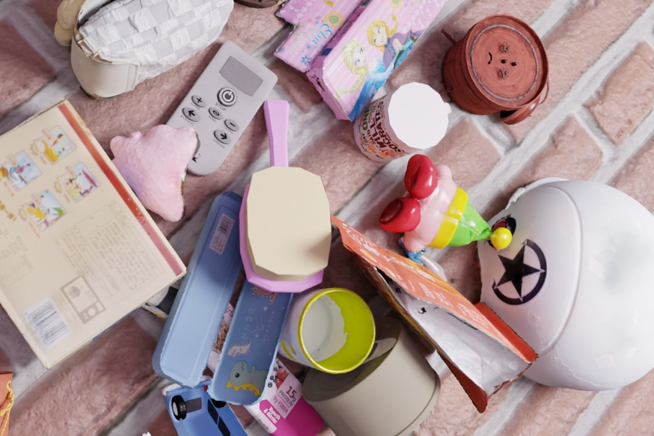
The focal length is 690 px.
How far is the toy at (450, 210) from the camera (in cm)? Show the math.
Endpoints: (410, 157), (501, 249)
Actual size: about 15.0 cm
Size in pixels = sqrt((501 - 410)^2 + (249 - 157)^2) = 129 px
Depth = focal length * actual size / size in pixels = 690 * 15.0 / 129 = 80.2 cm
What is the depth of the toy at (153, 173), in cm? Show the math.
Endpoints: (164, 124), (164, 220)
Actual size: about 9.9 cm
Size in pixels = 220 - 124 = 96 px
Depth = focal length * actual size / size in pixels = 690 * 9.9 / 96 = 71.2 cm
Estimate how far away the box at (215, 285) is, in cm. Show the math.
Endpoints: (240, 196), (169, 380)
Actual size: about 20.3 cm
Size in pixels = sqrt((240 - 169)^2 + (380 - 196)^2) = 197 px
Depth = focal length * actual size / size in pixels = 690 * 20.3 / 197 = 71.1 cm
